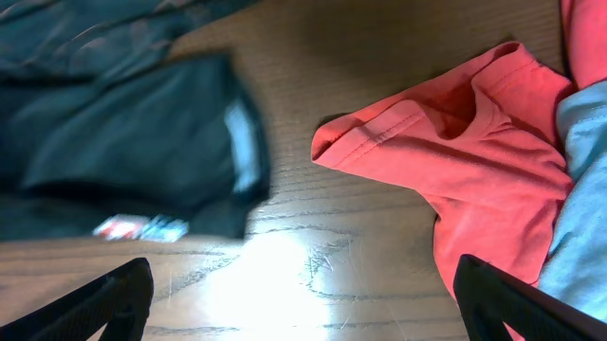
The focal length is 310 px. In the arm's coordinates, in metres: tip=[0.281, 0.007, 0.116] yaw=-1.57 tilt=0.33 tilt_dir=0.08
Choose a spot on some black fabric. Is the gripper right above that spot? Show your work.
Black fabric: at (131, 135)
Going straight down, the gripper lands at: (305, 199)
Gap right in the image ~ -0.126 m
Gap up in the image ~ 0.045 m
Image right, in the arm's axes = (cos(yaw), sin(yaw)) = (cos(-1.57), sin(-1.57)) = (0.001, -1.000)
Image up, in the arm's axes = (-sin(yaw), cos(yaw)) = (1.000, 0.001)
Move = gap right * image right + gap up * image up = -0.126 * (0.001, -1.000) + 0.045 * (1.000, 0.001) = (0.045, 0.126) m
New position = tip + move = (0.281, 0.007) + (0.045, 0.126) = (0.326, 0.133) m
Distance to move = sqrt(0.045**2 + 0.126**2) = 0.134 m
Lined up (within 0.02 m)? 0.134 >= 0.02, so no
